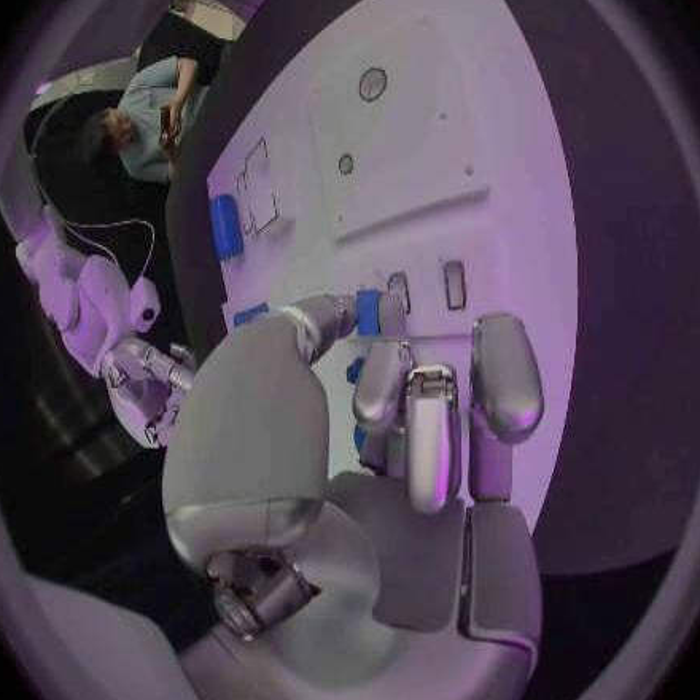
the board seen at (443, 142) camera depth (centimeters): 9.8
sensor-to-point (457, 132) distance (centimeters): 9.2
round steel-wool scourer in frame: no
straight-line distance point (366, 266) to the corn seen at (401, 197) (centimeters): can't see any corn
which farther point (490, 301) or point (190, 245): point (190, 245)
